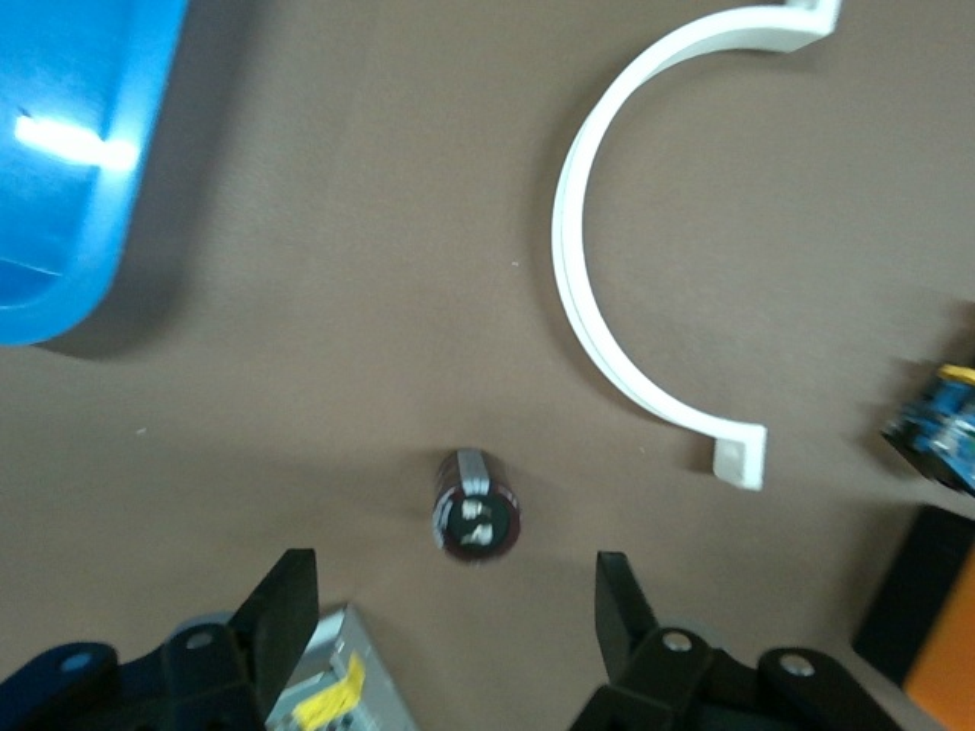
would 10 centimeters of forward travel leave the gripper short of the blue tray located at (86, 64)
Return a boolean.
Answer: False
How far ahead of the fingertips is the white curved strip, measured along the gripper's pointing direction? Answer in cm. A rough figure will do. Digits only.
Answer: 7
Work out how much the end effector should move sideways and vertically to point at the blue tray. Answer in cm. A rough figure will do.
Answer: 14 to the left / 17 up
Left/right offset of the white curved strip with respect to the end effector? Answer in cm. A rough figure will do.
Answer: 12 to the right
In the wrist camera's image, what's the vertical gap between the white curved strip and the gripper's pointing direction? Answer in cm. A rough figure will do.
Answer: 18 up
